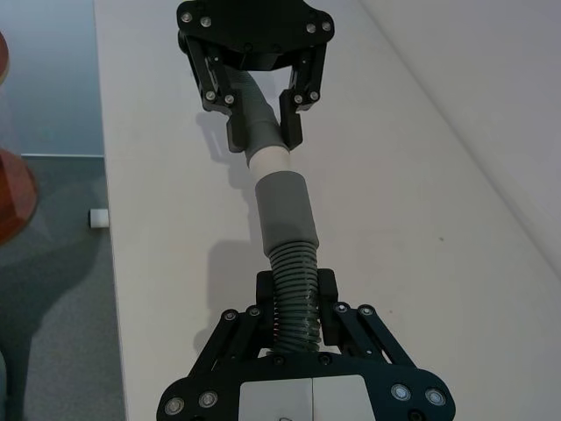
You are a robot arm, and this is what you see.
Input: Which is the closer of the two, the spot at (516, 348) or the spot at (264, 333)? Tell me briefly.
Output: The spot at (264, 333), it seems.
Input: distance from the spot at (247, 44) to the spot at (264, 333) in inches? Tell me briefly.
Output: About 5.6 in, straight-line.
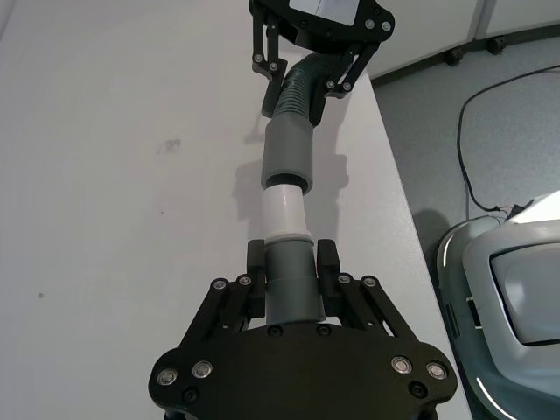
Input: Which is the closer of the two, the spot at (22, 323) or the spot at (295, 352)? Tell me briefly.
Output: The spot at (295, 352), it seems.
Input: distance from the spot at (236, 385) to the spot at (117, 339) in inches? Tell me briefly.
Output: About 8.5 in, straight-line.
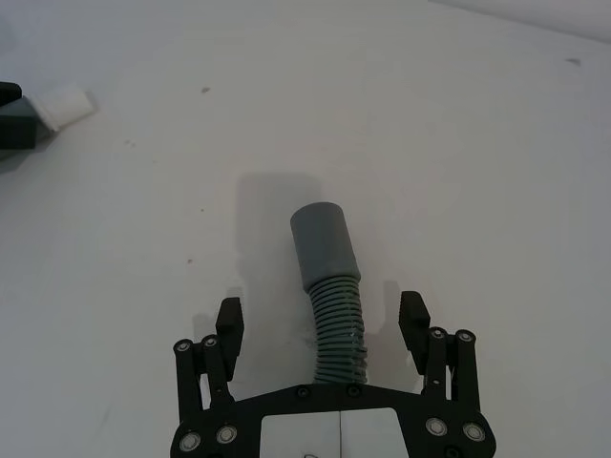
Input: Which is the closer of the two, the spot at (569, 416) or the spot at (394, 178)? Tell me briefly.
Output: The spot at (569, 416), it seems.
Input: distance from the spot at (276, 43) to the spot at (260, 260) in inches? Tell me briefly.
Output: About 6.6 in, straight-line.
